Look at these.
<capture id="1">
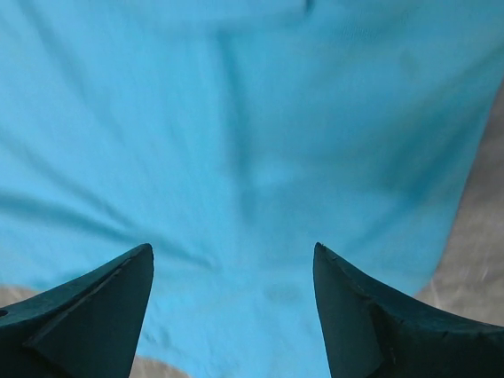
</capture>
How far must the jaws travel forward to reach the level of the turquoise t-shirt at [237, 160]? 6.4 cm
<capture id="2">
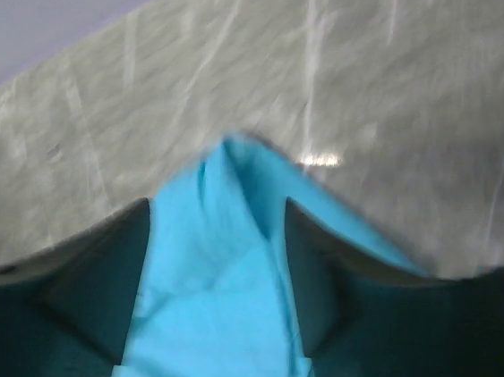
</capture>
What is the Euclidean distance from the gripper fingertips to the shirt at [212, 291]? 12.9 cm
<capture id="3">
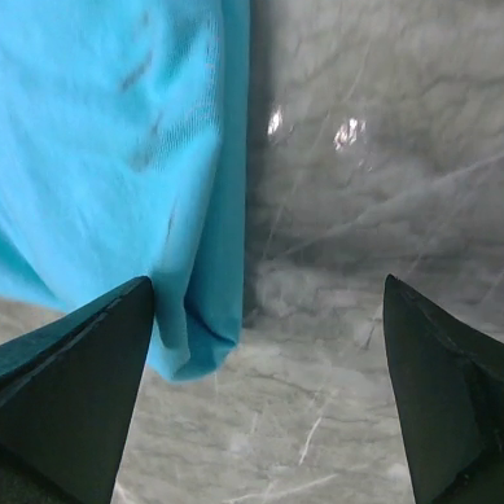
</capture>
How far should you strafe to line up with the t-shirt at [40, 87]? left 6.5 cm
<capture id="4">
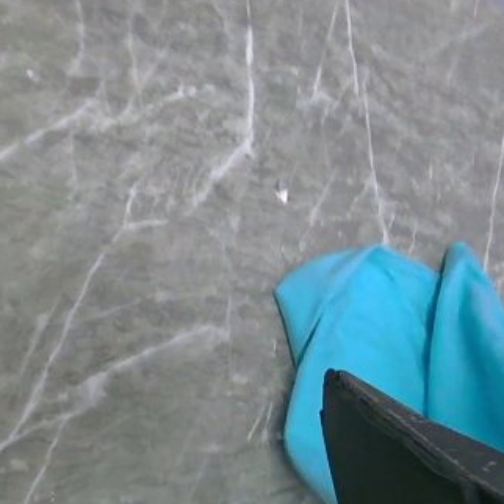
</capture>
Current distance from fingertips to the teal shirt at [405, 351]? 32.6 cm
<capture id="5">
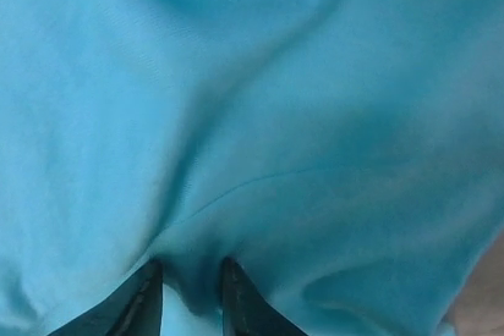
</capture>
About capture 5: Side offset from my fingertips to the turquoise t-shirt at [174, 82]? left 0.3 cm
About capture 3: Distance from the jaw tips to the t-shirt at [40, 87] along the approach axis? 4.2 cm
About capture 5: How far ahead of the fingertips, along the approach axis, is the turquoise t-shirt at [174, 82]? 1.9 cm
